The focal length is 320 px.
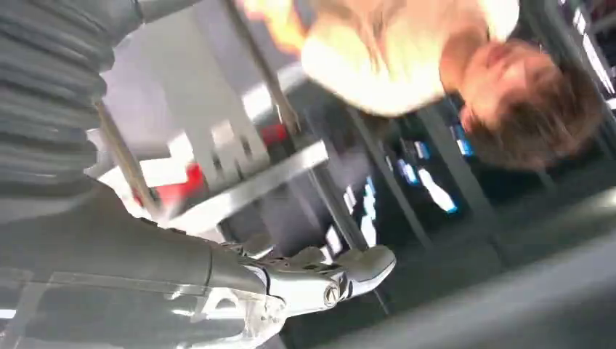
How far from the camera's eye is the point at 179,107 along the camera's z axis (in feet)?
3.333

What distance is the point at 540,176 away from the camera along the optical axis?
304.4cm

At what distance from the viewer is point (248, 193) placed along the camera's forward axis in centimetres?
90.7
